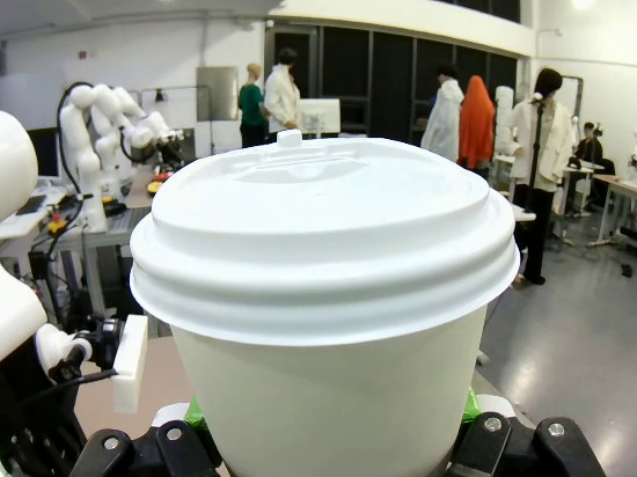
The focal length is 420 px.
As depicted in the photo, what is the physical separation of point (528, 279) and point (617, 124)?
417.7 cm

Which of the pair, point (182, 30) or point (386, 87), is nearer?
point (182, 30)

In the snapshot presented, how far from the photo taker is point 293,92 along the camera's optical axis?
4.150 m

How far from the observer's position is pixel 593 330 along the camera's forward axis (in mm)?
2485

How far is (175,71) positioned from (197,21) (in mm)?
829

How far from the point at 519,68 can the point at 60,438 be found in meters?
8.782

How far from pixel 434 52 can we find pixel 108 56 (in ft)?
17.302

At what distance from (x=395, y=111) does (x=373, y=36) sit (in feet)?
4.318

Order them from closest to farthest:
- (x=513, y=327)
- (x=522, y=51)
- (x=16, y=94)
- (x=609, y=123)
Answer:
(x=513, y=327)
(x=16, y=94)
(x=609, y=123)
(x=522, y=51)

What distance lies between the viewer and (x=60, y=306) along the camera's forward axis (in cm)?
199.4

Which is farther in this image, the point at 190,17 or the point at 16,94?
the point at 190,17

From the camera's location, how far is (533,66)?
7.023 metres

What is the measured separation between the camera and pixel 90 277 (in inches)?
73.63

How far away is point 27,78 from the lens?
447.0 centimetres

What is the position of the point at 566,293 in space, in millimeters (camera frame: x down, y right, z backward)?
(435, 2051, -3059)

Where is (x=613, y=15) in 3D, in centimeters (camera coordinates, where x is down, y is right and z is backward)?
(-365.1, 473.1, -493.5)

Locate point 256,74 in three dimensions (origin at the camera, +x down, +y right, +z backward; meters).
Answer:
(-1.901, -0.712, -4.627)

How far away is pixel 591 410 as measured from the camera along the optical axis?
5.758 ft

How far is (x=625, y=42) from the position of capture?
4847mm

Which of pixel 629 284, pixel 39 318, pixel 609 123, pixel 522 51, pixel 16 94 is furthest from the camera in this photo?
pixel 522 51

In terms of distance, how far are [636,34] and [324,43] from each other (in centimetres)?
500.4

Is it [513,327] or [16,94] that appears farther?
[16,94]

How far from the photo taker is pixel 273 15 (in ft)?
18.875
